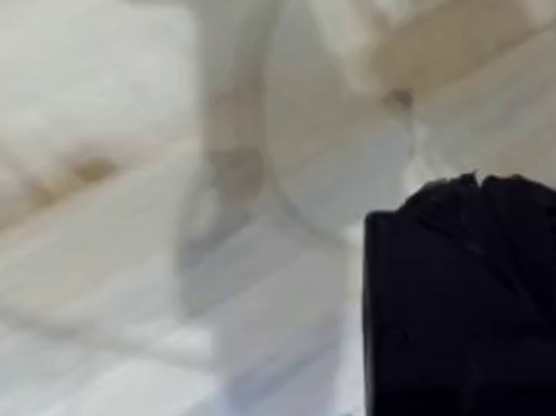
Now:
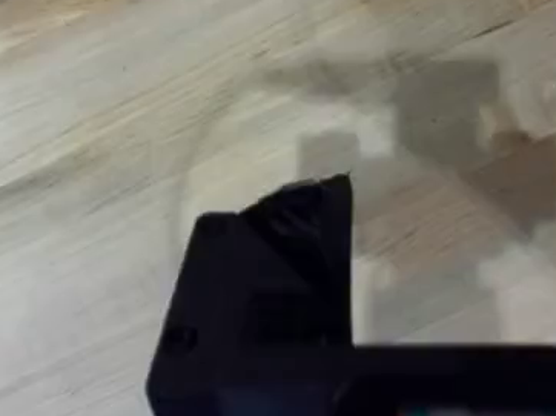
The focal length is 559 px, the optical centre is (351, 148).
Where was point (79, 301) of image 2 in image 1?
out of view
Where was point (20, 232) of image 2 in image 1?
out of view
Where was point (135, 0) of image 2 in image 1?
out of view
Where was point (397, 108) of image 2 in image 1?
out of view
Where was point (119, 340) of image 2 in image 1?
out of view
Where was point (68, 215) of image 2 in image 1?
out of view
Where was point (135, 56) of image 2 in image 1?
out of view
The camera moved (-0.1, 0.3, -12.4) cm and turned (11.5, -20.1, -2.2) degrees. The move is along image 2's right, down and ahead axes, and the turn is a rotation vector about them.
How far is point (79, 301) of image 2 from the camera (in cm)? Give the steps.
Same point in image 1: out of view, so can't triangulate
Depth by eye ≈ 42.2 cm
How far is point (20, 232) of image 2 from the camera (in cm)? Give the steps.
Same point in image 1: out of view, so can't triangulate
Depth by eye ≈ 42.2 cm
